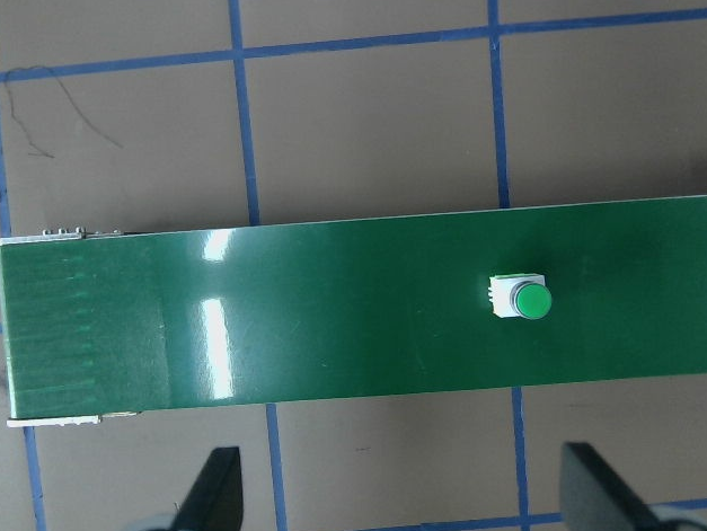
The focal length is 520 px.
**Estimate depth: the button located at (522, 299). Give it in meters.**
~0.377 m

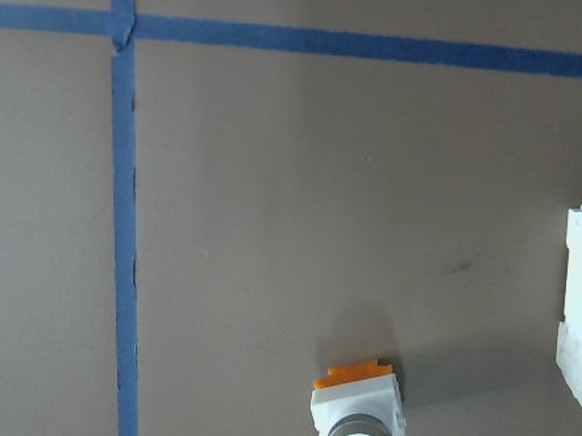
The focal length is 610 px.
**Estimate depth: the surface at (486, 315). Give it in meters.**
~0.269 m

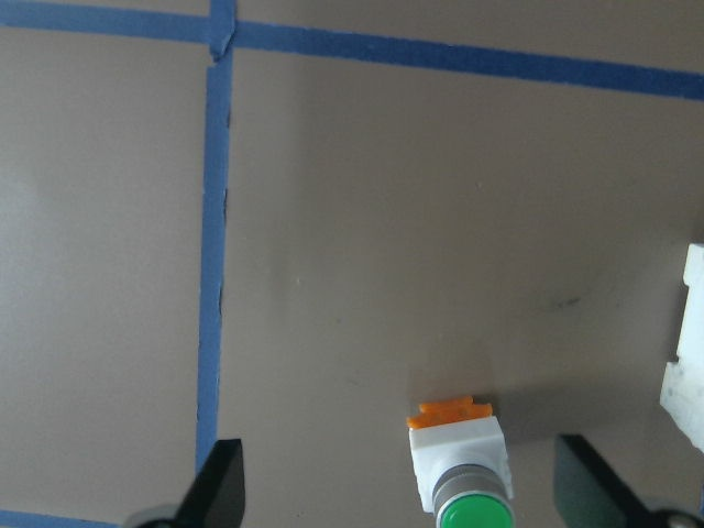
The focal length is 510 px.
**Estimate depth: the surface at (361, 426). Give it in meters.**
~0.234 m

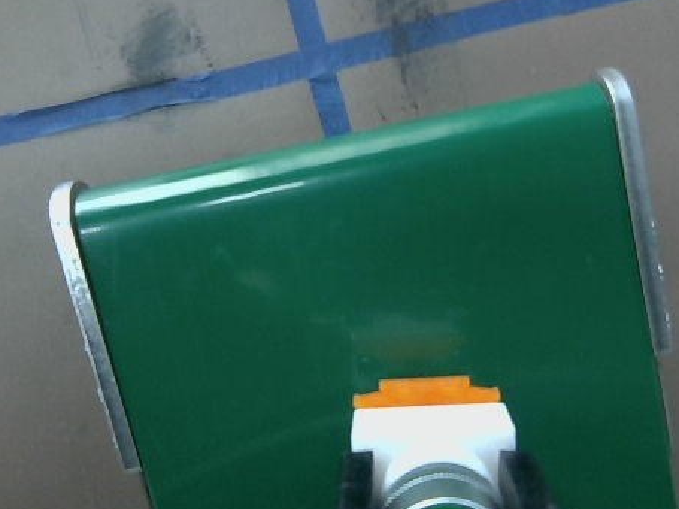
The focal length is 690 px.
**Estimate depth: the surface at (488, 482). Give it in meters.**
~0.143 m

